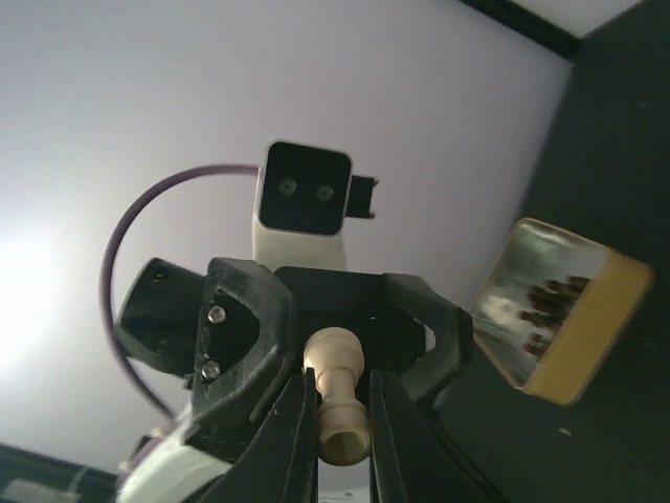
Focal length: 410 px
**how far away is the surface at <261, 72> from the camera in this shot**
Maybe 705 mm.

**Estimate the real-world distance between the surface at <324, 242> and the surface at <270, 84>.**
The distance is about 588 mm.

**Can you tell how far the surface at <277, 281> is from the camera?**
It's roughly 124 mm from the lens.

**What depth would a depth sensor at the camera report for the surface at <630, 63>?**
It's roughly 567 mm from the lens.

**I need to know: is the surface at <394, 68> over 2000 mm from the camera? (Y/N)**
N.

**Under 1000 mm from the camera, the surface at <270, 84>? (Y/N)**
Y.

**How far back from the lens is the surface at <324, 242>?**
Roughly 205 mm from the viewpoint.

